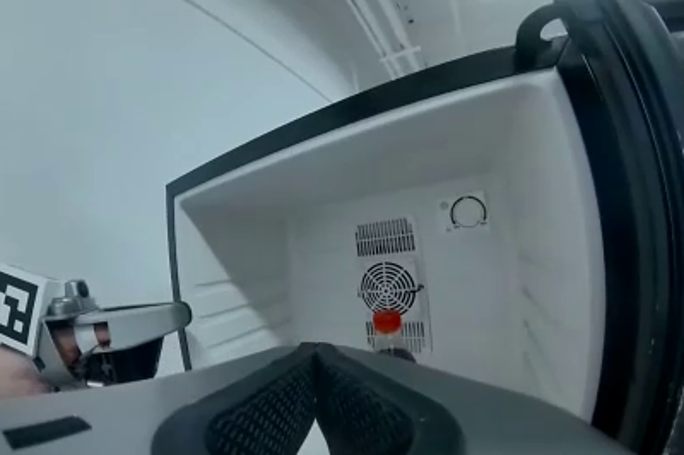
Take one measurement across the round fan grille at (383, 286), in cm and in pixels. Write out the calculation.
Real span ≈ 8.2 cm
Edges: (361, 285), (418, 289)
Span in the image = sqrt((418 - 361)^2 + (289 - 285)^2) = 57 px
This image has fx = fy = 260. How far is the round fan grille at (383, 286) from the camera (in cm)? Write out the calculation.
Depth = focal length * real span / span in the image = 260 * 8.2 / 57 = 37.4 cm
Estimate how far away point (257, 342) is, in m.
0.365
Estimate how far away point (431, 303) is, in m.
0.332
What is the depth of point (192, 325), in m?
0.287
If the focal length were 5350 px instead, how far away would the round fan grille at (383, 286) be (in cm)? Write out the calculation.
Depth = focal length * real span / span in the image = 5350 * 8.2 / 57 = 769.6 cm
